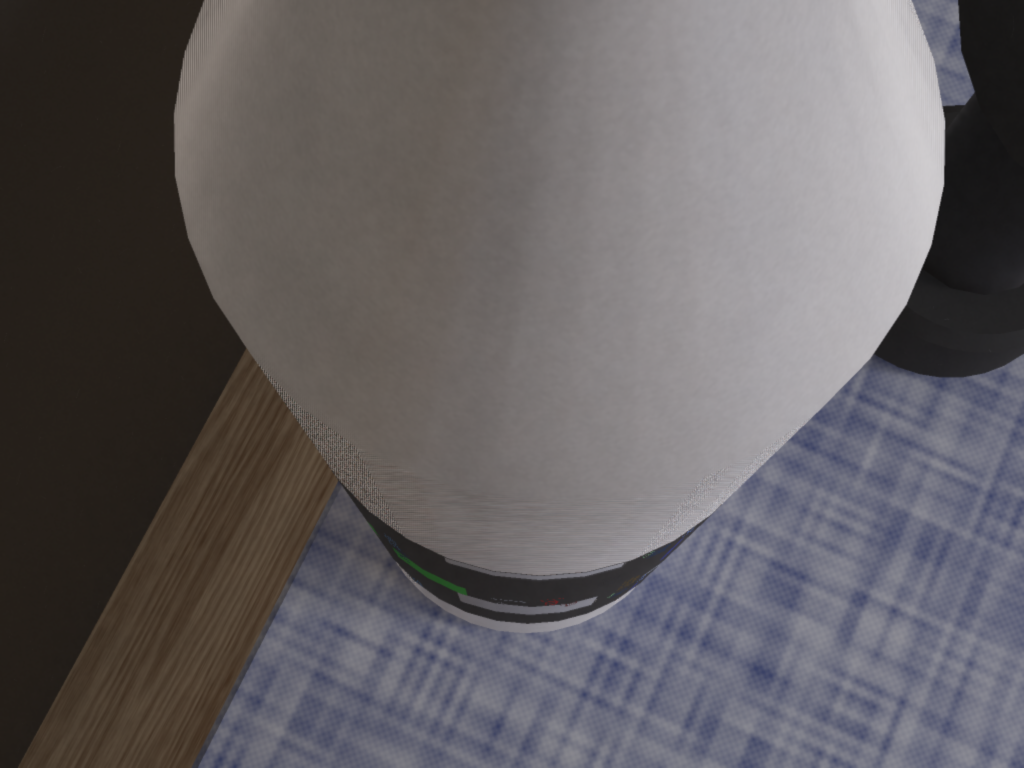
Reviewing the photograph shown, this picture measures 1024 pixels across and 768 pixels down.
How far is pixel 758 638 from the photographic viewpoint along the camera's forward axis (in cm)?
36.3

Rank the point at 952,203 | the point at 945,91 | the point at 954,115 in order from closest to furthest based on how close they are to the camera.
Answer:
the point at 952,203, the point at 954,115, the point at 945,91

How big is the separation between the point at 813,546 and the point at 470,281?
27.4cm

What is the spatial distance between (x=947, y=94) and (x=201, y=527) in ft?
2.332

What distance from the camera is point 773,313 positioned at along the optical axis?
0.410 ft

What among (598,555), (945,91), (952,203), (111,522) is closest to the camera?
(598,555)

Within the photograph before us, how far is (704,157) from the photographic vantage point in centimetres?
10.7

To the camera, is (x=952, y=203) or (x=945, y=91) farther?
(x=945, y=91)

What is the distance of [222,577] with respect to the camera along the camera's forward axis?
3.182 ft

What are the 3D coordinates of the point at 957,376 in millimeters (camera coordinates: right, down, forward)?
(129, -2, 377)

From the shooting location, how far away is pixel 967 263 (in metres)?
0.336

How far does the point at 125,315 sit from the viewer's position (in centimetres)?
76.8

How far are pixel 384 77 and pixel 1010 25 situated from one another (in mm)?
185

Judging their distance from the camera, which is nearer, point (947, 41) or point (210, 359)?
point (947, 41)

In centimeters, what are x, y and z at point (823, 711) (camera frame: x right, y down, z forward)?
(8.6, 9.0, 35.8)

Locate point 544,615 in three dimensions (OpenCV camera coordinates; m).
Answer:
(0.008, 0.053, 0.301)

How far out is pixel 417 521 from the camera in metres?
0.183

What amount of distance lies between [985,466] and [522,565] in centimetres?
22.1

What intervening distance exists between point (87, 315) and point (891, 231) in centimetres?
64.7

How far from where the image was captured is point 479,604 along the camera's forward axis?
28.8 cm

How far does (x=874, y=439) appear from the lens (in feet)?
1.238

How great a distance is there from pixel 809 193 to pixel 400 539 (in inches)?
4.91

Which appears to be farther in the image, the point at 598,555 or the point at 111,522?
the point at 111,522
